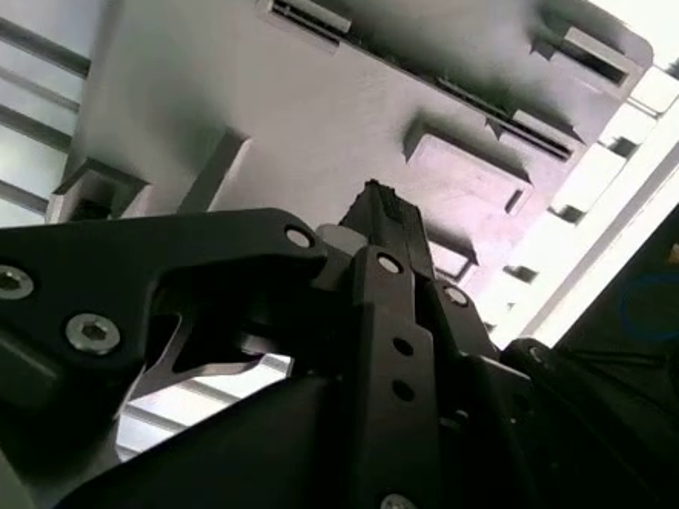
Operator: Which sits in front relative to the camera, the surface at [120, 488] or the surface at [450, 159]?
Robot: the surface at [120, 488]
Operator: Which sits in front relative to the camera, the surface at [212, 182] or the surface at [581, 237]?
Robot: the surface at [212, 182]
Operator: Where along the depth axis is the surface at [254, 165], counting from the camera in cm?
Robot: 28.6 cm
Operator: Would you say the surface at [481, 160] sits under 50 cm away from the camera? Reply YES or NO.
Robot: YES
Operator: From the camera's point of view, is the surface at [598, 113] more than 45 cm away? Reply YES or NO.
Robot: NO
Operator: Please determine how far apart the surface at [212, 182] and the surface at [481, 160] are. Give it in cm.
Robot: 11.8 cm
